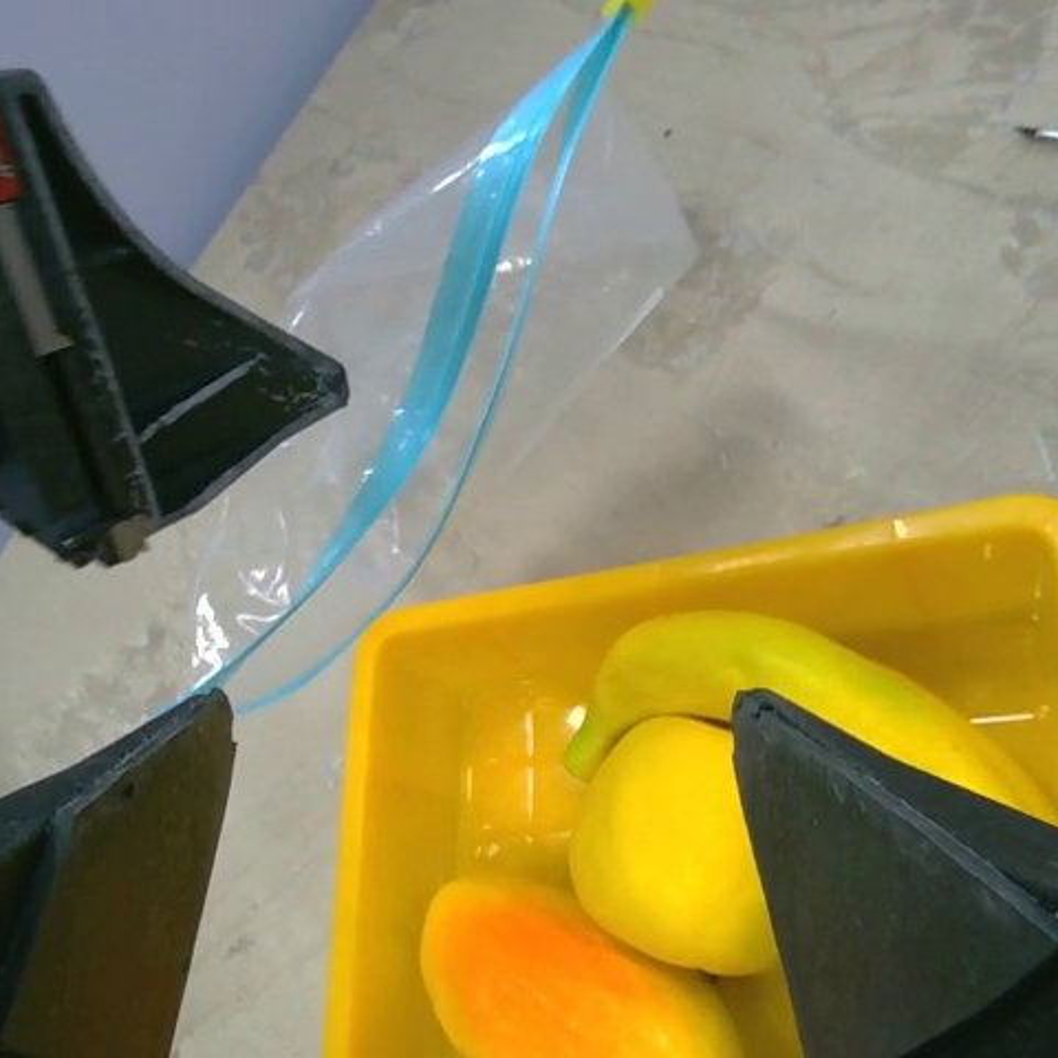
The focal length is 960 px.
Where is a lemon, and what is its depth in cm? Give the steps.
Location: (660, 860)
Edge pixels: (635, 726), (683, 966)
Apparent span = √((683 − 635)² + (966 − 726)²) = 245 px
Real span ≈ 6.9 cm
Distance from the camera = focal length × real span / apparent span = 960 × 6.9 / 245 = 27.0 cm
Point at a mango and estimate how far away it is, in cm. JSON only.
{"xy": [543, 990], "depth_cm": 29.3}
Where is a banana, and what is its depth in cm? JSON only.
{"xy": [686, 660], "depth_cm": 29.2}
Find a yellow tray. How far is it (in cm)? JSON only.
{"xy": [966, 589], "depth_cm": 29.2}
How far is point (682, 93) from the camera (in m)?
0.48
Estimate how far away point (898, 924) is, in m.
0.09
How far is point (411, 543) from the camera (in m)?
0.46
